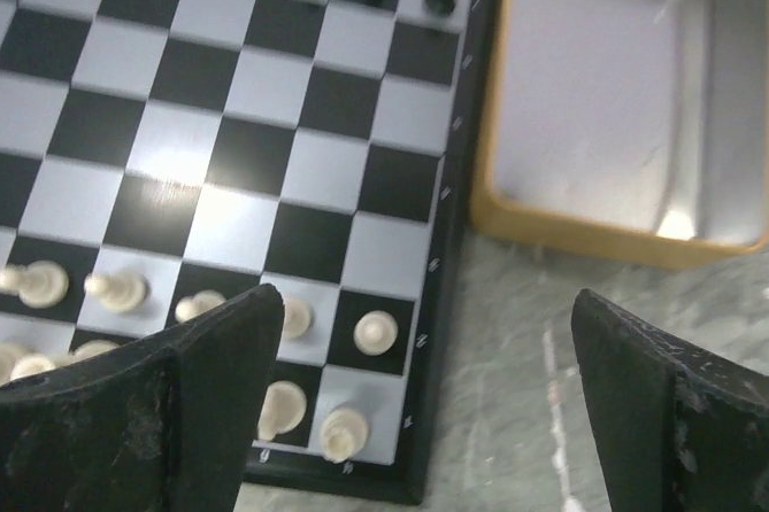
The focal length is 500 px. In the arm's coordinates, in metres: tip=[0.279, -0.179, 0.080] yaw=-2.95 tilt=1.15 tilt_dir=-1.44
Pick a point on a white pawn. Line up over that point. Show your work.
White pawn: pixel (36, 282)
Where the gripper would land: (412, 316)
Error right in the image ≈ -0.139 m
Error up in the image ≈ 0.007 m
Image right, in the arm's axes = (cos(yaw), sin(yaw)) = (cos(-2.95), sin(-2.95)) = (-0.982, -0.190)
Image up, in the arm's axes = (-sin(yaw), cos(yaw)) = (0.190, -0.982)
Move = error right × image right + error up × image up = -0.139 × (-0.982, -0.190) + 0.007 × (0.190, -0.982) = (0.138, 0.020) m
New position = tip + move = (0.279, -0.179) + (0.138, 0.020) = (0.417, -0.159) m
Length of the move = √(0.138² + 0.020²) = 0.139 m
Lined up before moving (within 0.02 m)? 0.139 ≥ 0.02, so no
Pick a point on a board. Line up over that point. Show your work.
Board: pixel (218, 122)
Where the gripper would land: (412, 316)
Error right in the image ≈ -0.085 m
Error up in the image ≈ 0.079 m
Image right, in the arm's axes = (cos(yaw), sin(yaw)) = (cos(-2.95), sin(-2.95)) = (-0.982, -0.190)
Image up, in the arm's axes = (-sin(yaw), cos(yaw)) = (0.190, -0.982)
Move = error right × image right + error up × image up = -0.085 × (-0.982, -0.190) + 0.079 × (0.190, -0.982) = (0.098, -0.061) m
New position = tip + move = (0.279, -0.179) + (0.098, -0.061) = (0.377, -0.240) m
Length of the move = √(0.098² + (-0.061)²) = 0.115 m
Lined up before moving (within 0.02 m)? 0.115 ≥ 0.02, so no
